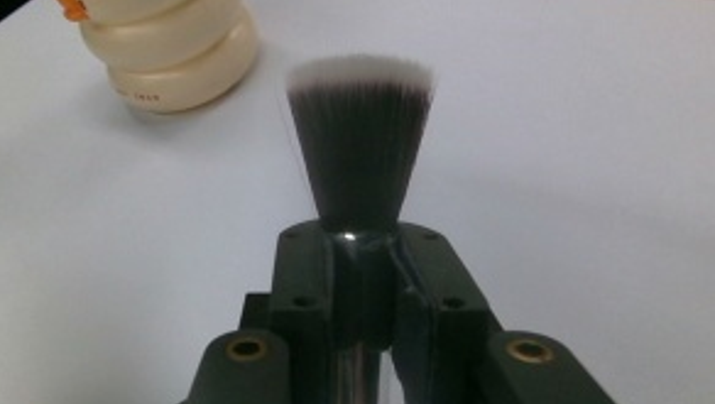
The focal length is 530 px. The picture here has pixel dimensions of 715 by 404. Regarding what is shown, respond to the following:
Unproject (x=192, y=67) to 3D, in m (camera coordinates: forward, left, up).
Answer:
(0.314, 0.099, 0.080)

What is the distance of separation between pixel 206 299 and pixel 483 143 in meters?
0.15

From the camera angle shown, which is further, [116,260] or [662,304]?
[116,260]

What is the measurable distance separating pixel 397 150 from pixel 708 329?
0.18m

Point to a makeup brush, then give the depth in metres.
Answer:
[358, 150], 0.076 metres

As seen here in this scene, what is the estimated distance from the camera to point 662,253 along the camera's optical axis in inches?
8.60

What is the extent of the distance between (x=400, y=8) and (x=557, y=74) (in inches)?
4.81

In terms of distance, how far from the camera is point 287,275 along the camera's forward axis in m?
0.08

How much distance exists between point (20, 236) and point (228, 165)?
0.412 feet

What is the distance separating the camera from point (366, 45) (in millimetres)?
348

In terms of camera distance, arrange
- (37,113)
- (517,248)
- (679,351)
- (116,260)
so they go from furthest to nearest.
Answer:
(37,113) → (116,260) → (517,248) → (679,351)

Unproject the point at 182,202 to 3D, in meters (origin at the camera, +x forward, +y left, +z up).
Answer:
(0.282, 0.095, 0.000)

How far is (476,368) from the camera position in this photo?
0.239ft

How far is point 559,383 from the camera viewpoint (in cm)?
6.4

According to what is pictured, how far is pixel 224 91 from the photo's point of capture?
1.096ft

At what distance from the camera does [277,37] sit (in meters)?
0.37

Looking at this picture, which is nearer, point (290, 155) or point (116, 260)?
point (116, 260)

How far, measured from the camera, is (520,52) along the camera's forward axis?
1.039 feet
